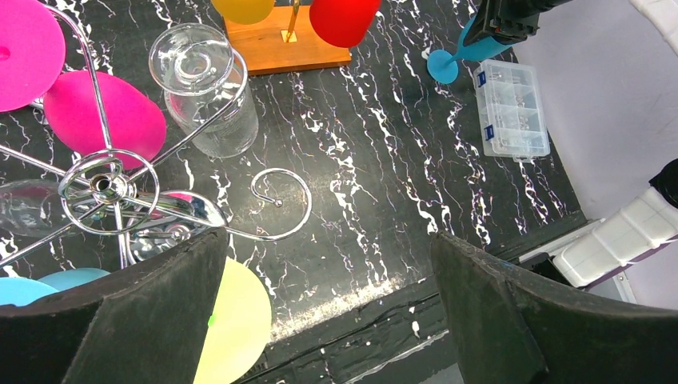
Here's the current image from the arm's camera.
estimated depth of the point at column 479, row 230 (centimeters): 67
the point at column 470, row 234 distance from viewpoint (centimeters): 66
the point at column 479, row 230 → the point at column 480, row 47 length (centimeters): 33
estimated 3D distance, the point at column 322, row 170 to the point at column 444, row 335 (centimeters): 36
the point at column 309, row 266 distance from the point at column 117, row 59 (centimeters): 45
